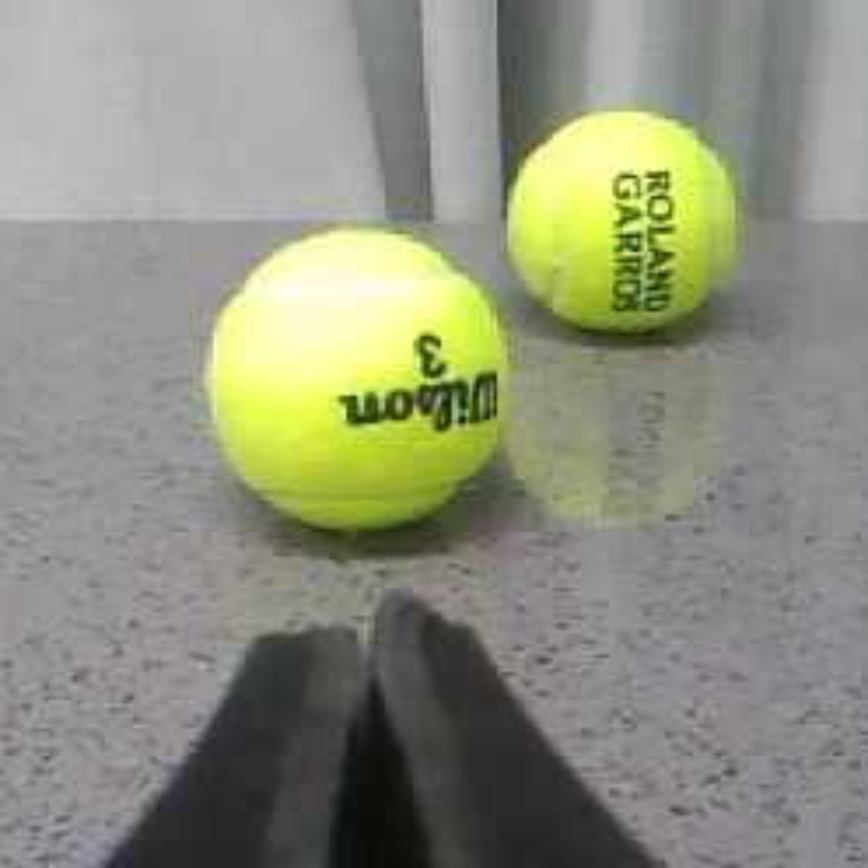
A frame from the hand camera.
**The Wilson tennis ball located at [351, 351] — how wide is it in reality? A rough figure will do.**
Somewhere near 7 cm.

